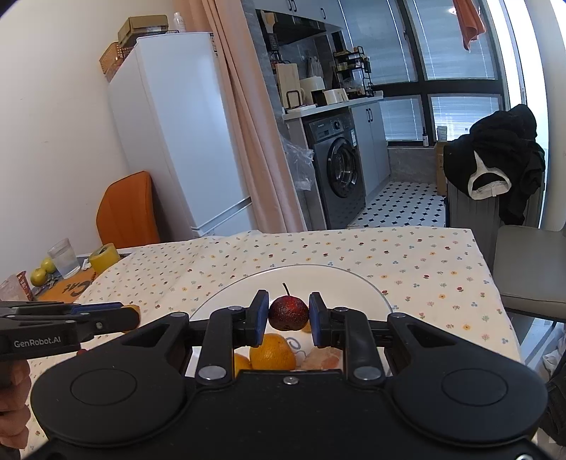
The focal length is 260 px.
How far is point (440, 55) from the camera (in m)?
1.694
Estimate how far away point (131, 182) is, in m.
1.081
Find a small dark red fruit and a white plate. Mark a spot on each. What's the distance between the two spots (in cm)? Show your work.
Small dark red fruit: at (287, 310), depth: about 12.5 cm
White plate: at (340, 288), depth: about 26.4 cm
Gap across the image: about 5.6 cm
Depth gap = 26.4 - 12.5 = 13.9 cm
Distance = sqrt(gap across the image^2 + depth gap^2) = sqrt(5.6^2 + 13.9^2) = 15.0 cm
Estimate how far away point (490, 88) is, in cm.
153.6
